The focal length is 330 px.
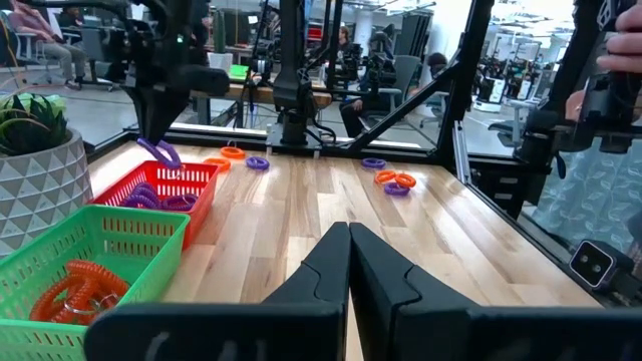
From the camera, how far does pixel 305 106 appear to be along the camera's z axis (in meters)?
0.724

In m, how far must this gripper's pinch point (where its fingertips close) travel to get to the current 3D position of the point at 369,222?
0.393

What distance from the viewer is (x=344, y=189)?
60.0 cm

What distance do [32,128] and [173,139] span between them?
47.5 centimetres

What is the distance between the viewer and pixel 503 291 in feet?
1.233

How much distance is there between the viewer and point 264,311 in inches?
1.36

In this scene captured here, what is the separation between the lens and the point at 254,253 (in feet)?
1.282

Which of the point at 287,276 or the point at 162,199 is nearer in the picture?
the point at 287,276

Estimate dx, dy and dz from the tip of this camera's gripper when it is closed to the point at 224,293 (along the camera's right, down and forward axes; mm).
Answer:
(-109, 90, 213)

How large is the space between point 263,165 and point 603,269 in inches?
21.35

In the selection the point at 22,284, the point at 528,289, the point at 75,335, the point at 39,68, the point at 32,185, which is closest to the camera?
the point at 75,335

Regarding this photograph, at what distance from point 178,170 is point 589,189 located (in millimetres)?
2880

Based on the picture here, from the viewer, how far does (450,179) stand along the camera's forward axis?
710 mm

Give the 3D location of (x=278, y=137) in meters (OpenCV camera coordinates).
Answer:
(-0.108, -0.109, 0.772)

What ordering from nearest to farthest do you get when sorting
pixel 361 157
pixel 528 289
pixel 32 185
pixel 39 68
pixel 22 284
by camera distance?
pixel 22 284
pixel 32 185
pixel 528 289
pixel 361 157
pixel 39 68

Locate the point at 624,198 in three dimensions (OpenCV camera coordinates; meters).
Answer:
(2.044, 0.096, 2.184)

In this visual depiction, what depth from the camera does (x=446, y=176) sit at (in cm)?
72.0

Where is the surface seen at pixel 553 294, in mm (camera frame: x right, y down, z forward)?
(270, 130, 378)

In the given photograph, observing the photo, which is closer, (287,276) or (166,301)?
(166,301)

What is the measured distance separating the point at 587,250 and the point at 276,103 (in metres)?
0.591

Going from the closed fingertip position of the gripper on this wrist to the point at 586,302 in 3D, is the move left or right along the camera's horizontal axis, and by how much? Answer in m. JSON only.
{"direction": "right", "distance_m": 0.293}

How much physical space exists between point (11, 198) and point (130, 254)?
0.114 meters

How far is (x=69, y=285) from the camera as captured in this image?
275mm

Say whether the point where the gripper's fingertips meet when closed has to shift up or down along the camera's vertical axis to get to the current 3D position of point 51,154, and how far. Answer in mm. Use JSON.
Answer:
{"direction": "up", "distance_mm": 46}

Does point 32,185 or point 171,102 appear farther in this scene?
point 171,102

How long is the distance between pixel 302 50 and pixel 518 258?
1.762ft

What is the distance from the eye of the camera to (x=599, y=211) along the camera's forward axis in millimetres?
2308
